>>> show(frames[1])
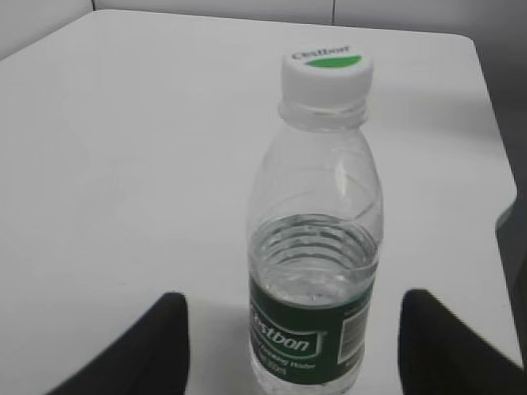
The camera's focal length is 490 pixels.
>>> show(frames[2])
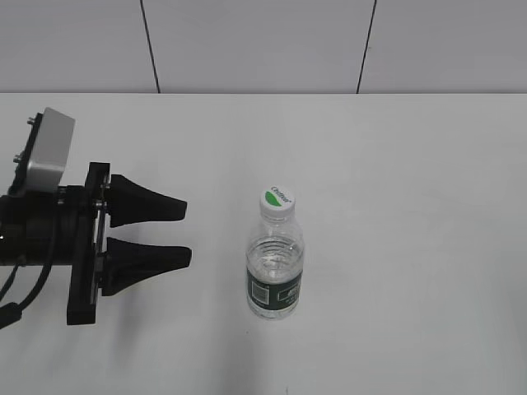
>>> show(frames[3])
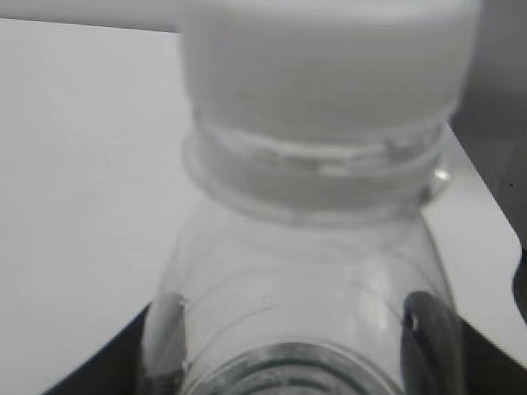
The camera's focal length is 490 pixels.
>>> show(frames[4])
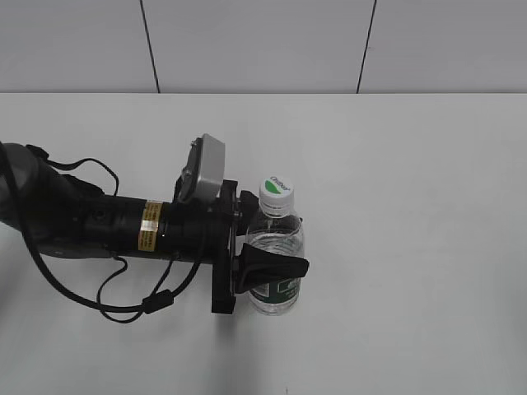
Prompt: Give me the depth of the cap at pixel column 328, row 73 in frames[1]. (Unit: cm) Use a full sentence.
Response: Seen from the camera, the cap at pixel column 328, row 73 in frames[1] lies at a depth of 15.7 centimetres.

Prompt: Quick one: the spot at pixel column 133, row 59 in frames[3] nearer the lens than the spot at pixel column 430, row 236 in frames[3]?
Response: Nope

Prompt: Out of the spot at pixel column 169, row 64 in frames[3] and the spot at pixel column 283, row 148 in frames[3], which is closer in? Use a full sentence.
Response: Of the two, the spot at pixel column 169, row 64 in frames[3] and the spot at pixel column 283, row 148 in frames[3], the one nearest the camera is the spot at pixel column 283, row 148 in frames[3].

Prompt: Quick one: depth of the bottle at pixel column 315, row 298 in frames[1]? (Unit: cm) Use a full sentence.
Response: The bottle at pixel column 315, row 298 in frames[1] sits 20.0 centimetres from the camera.

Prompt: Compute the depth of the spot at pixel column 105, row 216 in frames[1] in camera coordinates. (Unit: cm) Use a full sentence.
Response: The depth of the spot at pixel column 105, row 216 in frames[1] is 37.7 centimetres.

